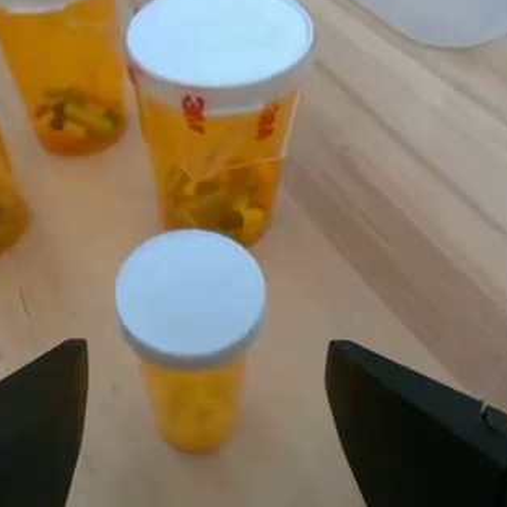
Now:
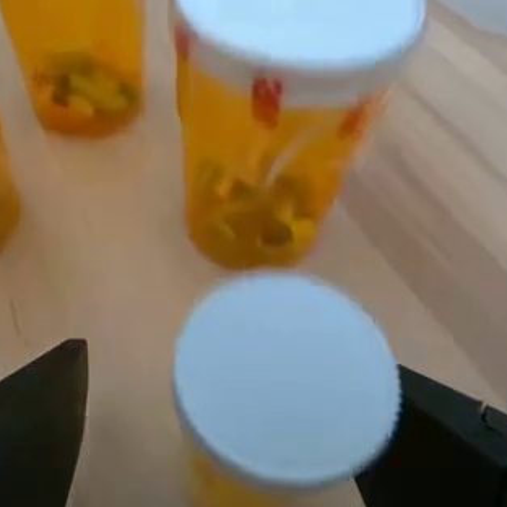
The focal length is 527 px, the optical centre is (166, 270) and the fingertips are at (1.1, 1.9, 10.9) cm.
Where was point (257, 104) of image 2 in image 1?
[188, 117]
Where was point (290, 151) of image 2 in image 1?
[223, 152]
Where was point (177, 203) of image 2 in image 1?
[153, 203]
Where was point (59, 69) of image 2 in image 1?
[54, 101]
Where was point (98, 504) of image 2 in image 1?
[95, 448]
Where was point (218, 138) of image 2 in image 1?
[170, 146]
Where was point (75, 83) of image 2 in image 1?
[68, 112]
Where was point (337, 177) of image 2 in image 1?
[277, 173]
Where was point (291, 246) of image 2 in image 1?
[242, 229]
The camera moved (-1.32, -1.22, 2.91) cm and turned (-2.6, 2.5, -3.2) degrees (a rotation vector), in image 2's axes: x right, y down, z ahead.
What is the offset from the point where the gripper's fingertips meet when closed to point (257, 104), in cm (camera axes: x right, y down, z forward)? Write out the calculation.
Match in image 1: (188, 117)
Lens distortion: small
With the camera's turn undone = (188, 117) rotated by (2.6, -2.5, 3.2) degrees = (174, 92)
Parallax in x = 174 - 257 = -83 px
Pixels from centre = 174 - 166 = 8 px
Depth = (focal length * move right - pixels from centre * move ahead) / parallax = (527 * (-1.32) - 8 * 2.91) / (-83) = (-695.64 - 23.28) / (-83) = -718.92 / (-83) = 8.7 cm
Right of the camera = (x - centre x) * depth / focal length = (257 - 166) * 8.7 / 527 = 1.5 cm
Down from the camera = (y - centre y) * depth / focal length = (104 - 270) * 8.7 / 527 = -2.7 cm
From the fingertips = (right, down, depth) - fingertips = (1.5, -2.7, 8.7) - (1.1, 1.9, 10.9) = (0.4, -4.6, -2.2) cm
Between the fingers? no
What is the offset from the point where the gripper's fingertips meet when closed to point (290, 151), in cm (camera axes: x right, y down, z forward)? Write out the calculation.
Match in image 1: (223, 152)
Lens distortion: small
With the camera's turn undone = (223, 152) rotated by (2.6, -2.5, 3.2) degrees = (208, 130)
Parallax in x = 208 - 290 = -82 px
Pixels from centre = 208 - 166 = 42 px
Depth = (focal length * move right - pixels from centre * move ahead) / parallax = (527 * (-1.32) - 42 * 2.91) / (-82) = (-695.64 - 122.22) / (-82) = -817.86 / (-82) = 10.0 cm
Right of the camera = (x - centre x) * depth / focal length = (290 - 166) * 10.0 / 527 = 2.4 cm
Down from the camera = (y - centre y) * depth / focal length = (151 - 270) * 10.0 / 527 = -2.3 cm
From the fingertips = (right, down, depth) - fingertips = (2.4, -2.3, 10.0) - (1.1, 1.9, 10.9) = (1.3, -4.2, -0.9) cm
Between the fingers? no
